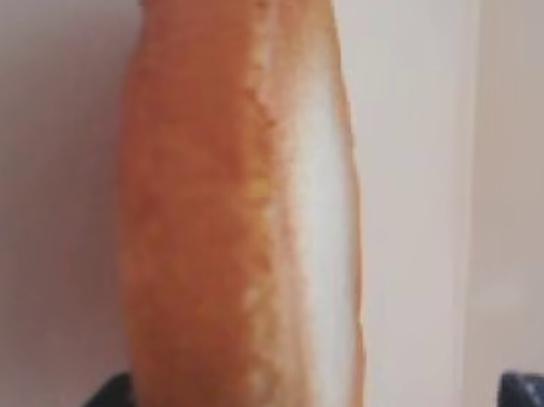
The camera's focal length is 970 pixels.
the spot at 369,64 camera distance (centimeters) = 20.6
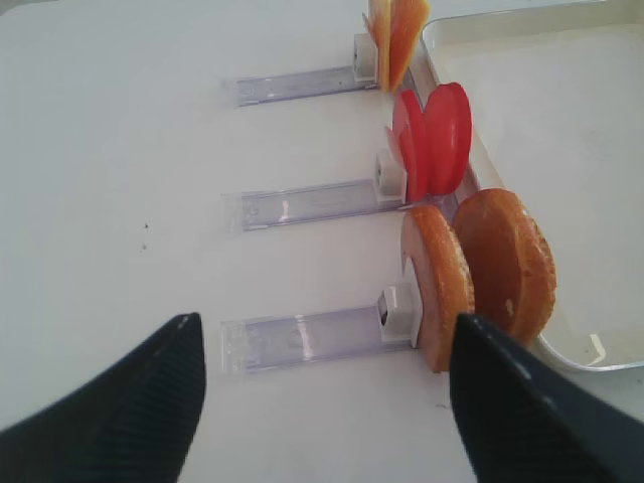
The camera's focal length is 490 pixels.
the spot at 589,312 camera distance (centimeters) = 33.2
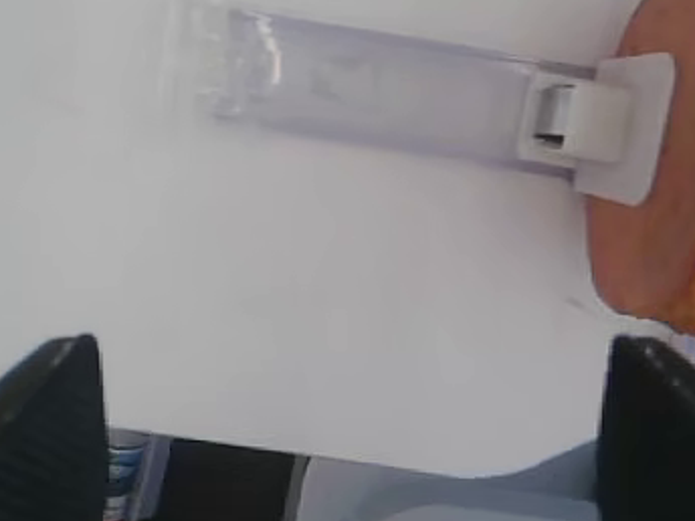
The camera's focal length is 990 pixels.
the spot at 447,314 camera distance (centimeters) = 30.1
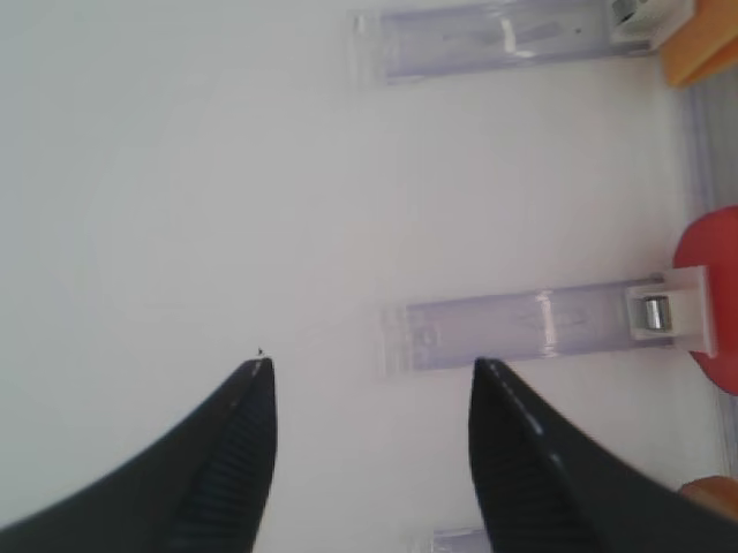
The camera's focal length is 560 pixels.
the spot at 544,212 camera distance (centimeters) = 29.1
